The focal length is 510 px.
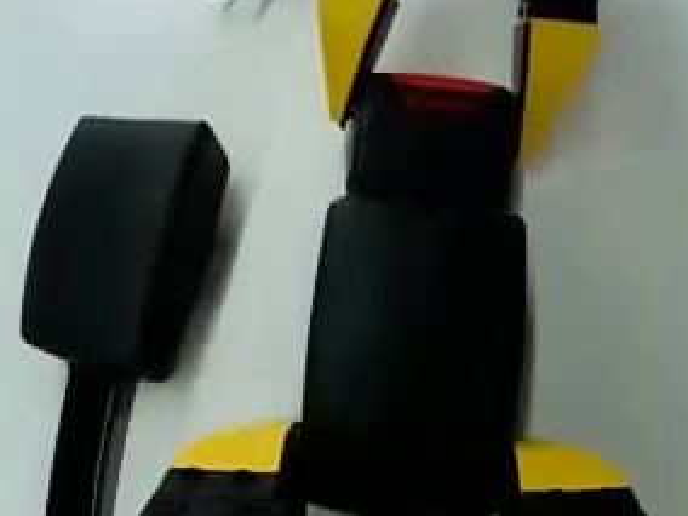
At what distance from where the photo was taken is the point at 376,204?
0.128 metres

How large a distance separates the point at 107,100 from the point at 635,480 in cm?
22.8

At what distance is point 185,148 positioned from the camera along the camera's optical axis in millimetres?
135

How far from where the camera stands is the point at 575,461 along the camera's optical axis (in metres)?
0.087

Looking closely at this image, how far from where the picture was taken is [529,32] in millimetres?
135

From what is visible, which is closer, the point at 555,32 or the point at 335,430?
the point at 335,430

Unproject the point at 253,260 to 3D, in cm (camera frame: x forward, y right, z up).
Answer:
(15.4, -2.8, -0.1)

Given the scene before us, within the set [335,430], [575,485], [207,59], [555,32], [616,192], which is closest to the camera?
[575,485]

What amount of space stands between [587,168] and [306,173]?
98mm

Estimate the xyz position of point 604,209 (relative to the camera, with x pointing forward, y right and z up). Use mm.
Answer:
(157, 88, 15)

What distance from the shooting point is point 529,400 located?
0.133m

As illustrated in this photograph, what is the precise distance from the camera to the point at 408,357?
11.2cm

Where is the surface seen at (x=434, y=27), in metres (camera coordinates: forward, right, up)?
(0.196, 0.037, 0.096)

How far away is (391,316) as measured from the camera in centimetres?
11.6

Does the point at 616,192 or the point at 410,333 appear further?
the point at 616,192

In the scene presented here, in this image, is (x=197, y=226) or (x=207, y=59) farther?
(x=207, y=59)

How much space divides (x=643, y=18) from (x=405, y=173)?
0.169 m

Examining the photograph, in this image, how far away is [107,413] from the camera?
130 mm

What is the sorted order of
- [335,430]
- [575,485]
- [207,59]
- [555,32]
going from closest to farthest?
[575,485] → [335,430] → [555,32] → [207,59]

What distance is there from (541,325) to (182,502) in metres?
0.107

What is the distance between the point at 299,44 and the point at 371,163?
8.2 centimetres

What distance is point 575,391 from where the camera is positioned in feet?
0.437

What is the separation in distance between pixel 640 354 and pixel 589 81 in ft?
0.371
